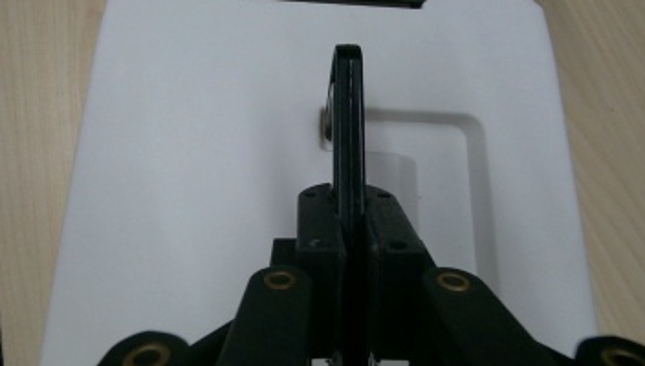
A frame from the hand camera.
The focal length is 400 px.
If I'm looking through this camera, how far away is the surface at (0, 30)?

~23.8 cm.

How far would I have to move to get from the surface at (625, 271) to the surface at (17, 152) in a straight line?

~36.9 cm.

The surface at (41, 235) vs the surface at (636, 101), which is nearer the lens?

The surface at (41, 235).

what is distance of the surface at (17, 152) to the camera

~21.9 cm.

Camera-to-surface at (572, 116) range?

~27.6 cm.

